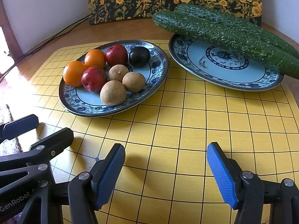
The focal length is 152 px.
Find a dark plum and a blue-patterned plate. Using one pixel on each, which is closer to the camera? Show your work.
Dark plum: at (139, 55), depth ~ 18.0 cm
Blue-patterned plate: at (87, 105), depth ~ 15.4 cm
Depths: 15.4 < 18.0
Closer: blue-patterned plate
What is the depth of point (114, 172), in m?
0.09
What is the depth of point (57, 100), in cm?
17.0
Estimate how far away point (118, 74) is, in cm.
15.7
